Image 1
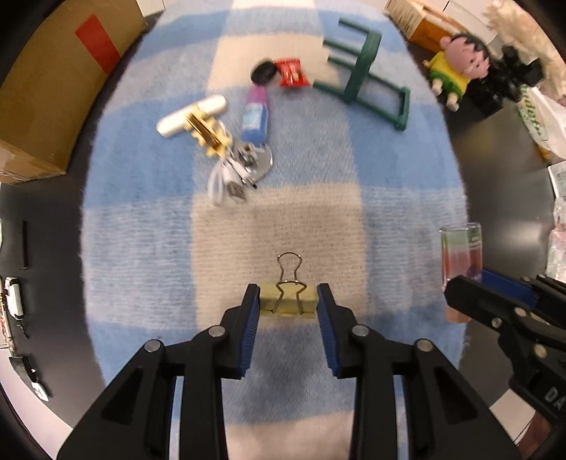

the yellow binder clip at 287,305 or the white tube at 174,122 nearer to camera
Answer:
the yellow binder clip
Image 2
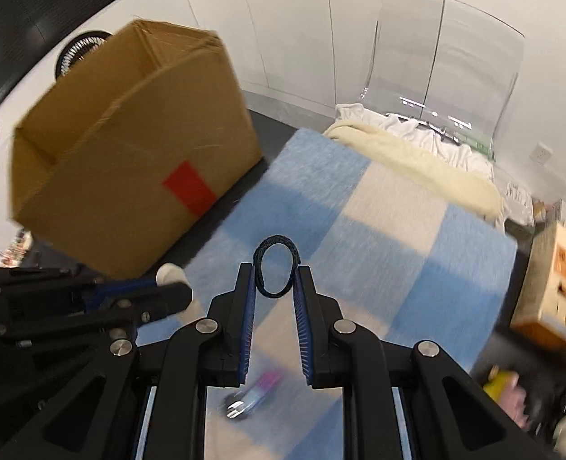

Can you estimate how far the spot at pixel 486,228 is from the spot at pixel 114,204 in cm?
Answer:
roughly 46.3 cm
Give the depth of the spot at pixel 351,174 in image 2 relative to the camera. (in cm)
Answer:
roughly 37.3 cm
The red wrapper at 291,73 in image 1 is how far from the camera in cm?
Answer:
roughly 15.3 cm
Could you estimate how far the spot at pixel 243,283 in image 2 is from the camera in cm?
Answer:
roughly 10.8 cm
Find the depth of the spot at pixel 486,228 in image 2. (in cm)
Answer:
roughly 30.7 cm
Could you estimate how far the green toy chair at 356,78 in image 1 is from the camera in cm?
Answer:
roughly 13.7 cm
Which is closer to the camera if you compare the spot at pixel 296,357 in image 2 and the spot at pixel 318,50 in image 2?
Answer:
the spot at pixel 296,357 in image 2
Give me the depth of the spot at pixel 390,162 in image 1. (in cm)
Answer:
roughly 16.6 cm
